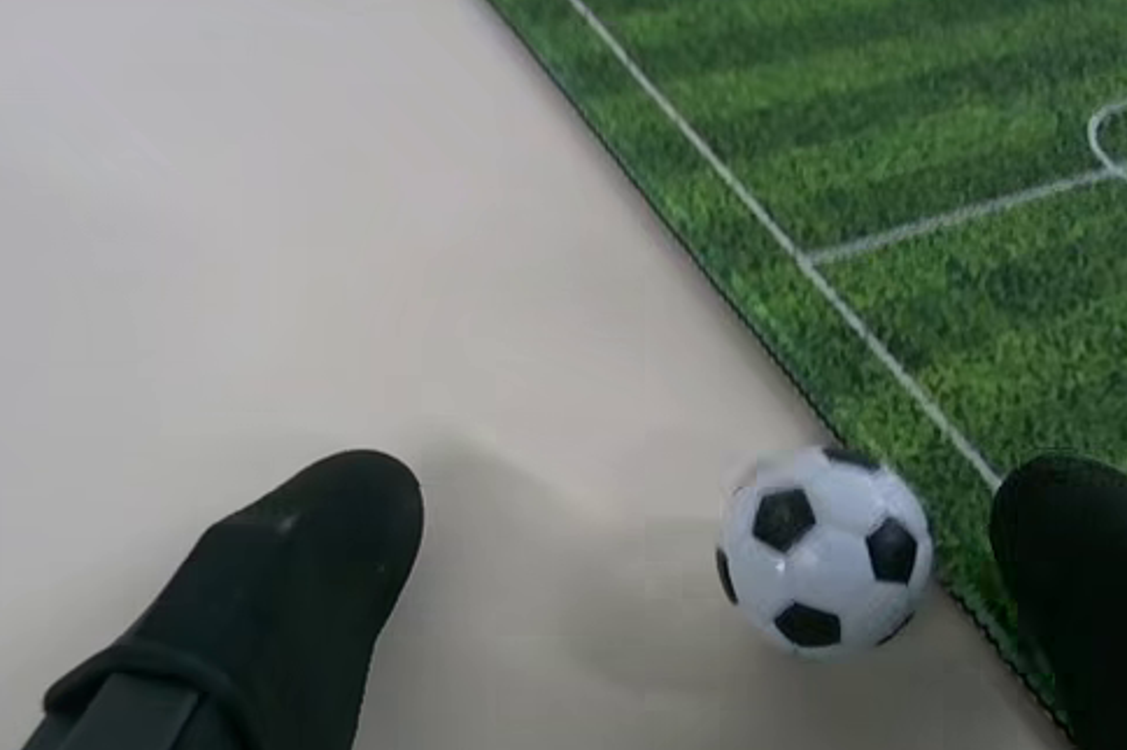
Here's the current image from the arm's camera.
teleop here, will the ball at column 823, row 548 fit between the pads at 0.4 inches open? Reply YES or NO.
NO

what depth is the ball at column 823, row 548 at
9.2 centimeters

